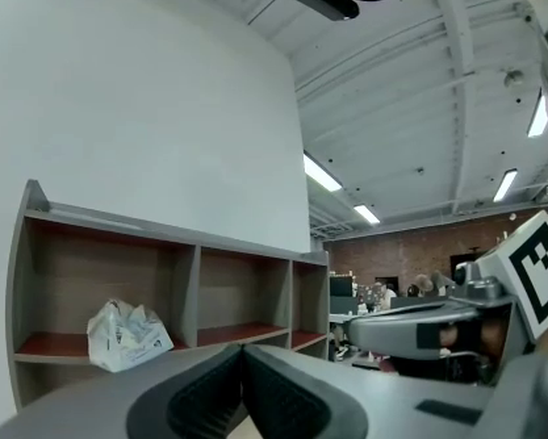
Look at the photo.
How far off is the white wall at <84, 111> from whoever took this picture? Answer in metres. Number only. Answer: 0.330
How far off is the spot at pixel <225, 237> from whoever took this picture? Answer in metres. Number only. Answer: 0.561
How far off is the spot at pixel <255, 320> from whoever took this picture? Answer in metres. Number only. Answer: 0.590
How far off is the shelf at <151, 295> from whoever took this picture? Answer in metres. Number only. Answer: 0.371
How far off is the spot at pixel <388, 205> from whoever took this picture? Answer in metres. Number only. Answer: 4.082
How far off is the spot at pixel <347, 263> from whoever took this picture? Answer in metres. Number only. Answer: 4.847
